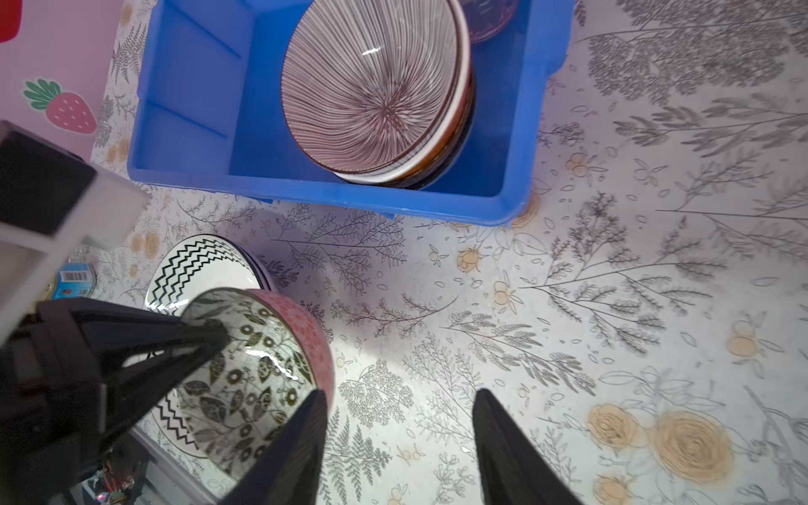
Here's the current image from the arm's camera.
If I want the fingers aimed exactly at the striped bowl seen at (371, 88), how do I shift them without going forward?
left by 0.7 inches, then up by 3.6 inches

need to line up on the blue plastic bin seen at (516, 131), how much each way
right by 2.3 inches, then up by 2.8 inches

Are the gripper fingertips closer than 4 inches to the small bowl seen at (244, 380)? Return a boolean.
false

How far forward is the blue plastic bin seen at (516, 131), measured from the fingertips along where the gripper points?
3.4 inches

camera to the striped bowl seen at (371, 88) distance pls
8.3 inches

